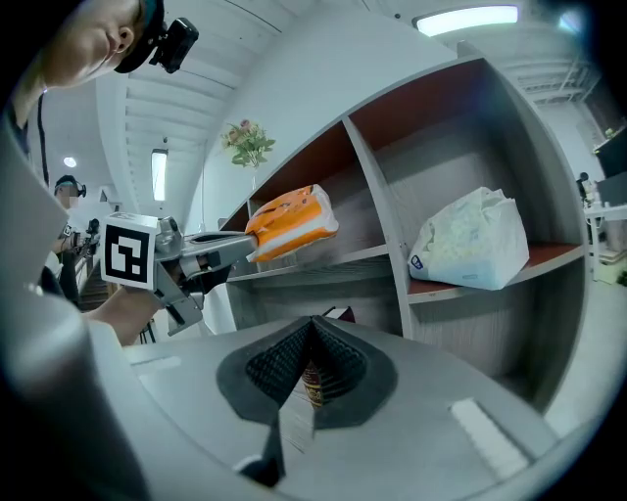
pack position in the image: (288, 224)
